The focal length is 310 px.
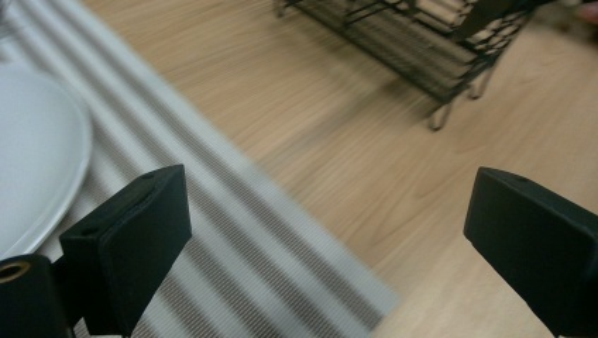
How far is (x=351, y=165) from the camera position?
0.222 m

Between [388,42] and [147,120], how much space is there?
238 millimetres

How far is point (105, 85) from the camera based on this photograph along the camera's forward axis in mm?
248

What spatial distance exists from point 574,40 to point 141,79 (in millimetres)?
458

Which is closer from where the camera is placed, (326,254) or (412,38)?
(326,254)

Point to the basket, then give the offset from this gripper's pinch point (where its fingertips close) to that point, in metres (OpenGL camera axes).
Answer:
[425,48], offset (0.119, 0.128, -0.195)

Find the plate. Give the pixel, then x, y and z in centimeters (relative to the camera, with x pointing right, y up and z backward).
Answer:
(34, 175), at (-16.7, -0.4, -19.2)

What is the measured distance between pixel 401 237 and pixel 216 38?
24.4cm

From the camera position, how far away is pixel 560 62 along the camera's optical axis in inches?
12.47

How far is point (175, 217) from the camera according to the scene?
8.2cm

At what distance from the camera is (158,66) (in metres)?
0.265

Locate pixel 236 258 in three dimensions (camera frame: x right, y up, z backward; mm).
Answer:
(-36, -53, -179)

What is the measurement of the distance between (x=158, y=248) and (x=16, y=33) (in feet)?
1.083

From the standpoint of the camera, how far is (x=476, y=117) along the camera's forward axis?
0.260 m

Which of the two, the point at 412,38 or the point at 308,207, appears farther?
the point at 412,38

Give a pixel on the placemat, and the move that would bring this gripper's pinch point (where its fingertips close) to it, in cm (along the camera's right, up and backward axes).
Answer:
[233,240], offset (-5.0, -3.7, -7.3)

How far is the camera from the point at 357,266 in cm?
18.2

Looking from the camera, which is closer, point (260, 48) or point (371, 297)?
point (371, 297)

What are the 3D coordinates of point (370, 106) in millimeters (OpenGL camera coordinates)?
(61, 53, -258)

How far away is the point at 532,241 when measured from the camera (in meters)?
0.069
